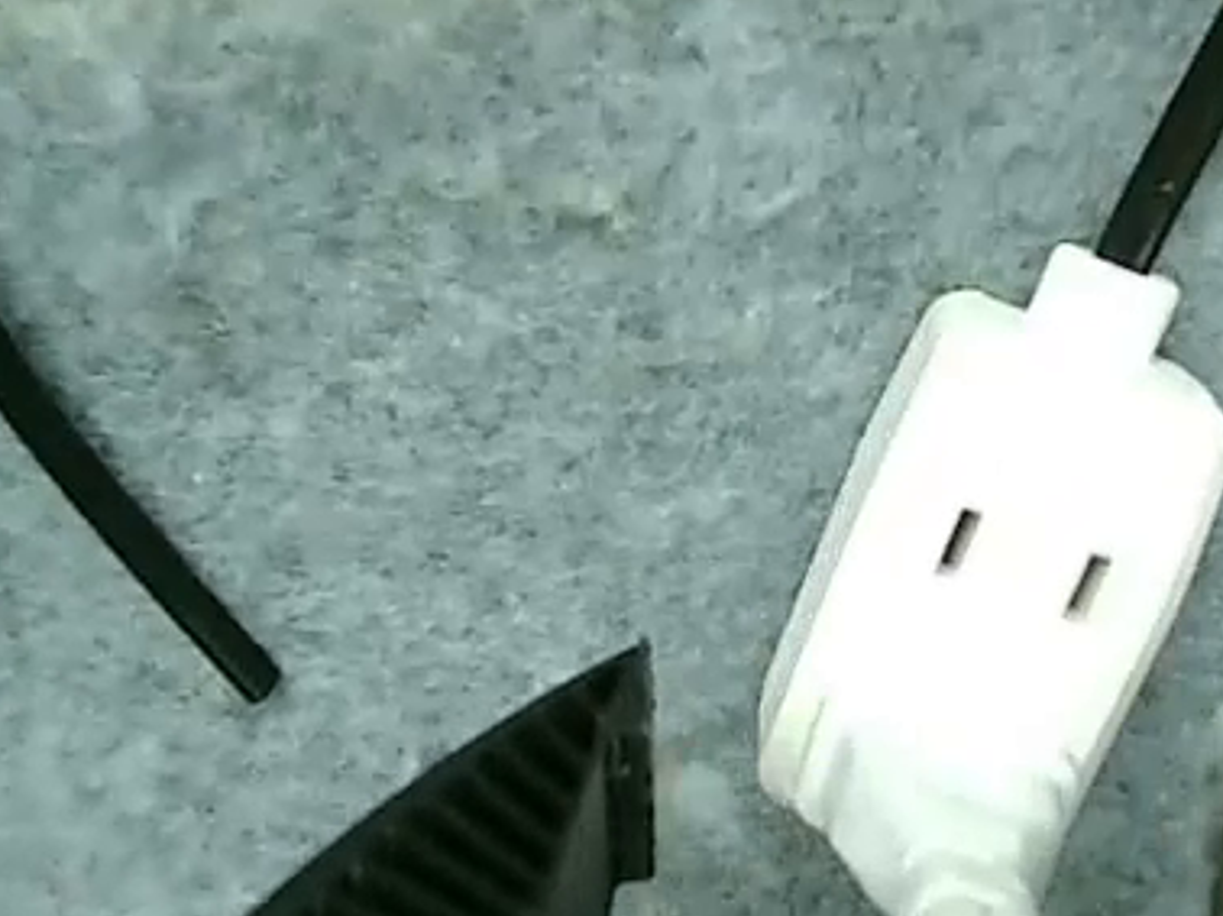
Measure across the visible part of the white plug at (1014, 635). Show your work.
Real span ≈ 3.1 cm
Endpoints: (812, 566), (1139, 679)
Apparent span = √((1139 − 812)² + (679 − 566)²) = 346 px
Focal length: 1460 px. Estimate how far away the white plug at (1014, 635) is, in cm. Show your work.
Distance from the camera = focal length × real span ÷ apparent span = 1460 × 3.1 ÷ 346 = 13.1 cm
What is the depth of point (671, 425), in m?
0.144
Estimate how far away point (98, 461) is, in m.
0.144
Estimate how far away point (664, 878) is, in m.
0.168
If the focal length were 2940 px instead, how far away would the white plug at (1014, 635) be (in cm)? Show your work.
Distance from the camera = focal length × real span ÷ apparent span = 2940 × 3.1 ÷ 346 = 26.3 cm
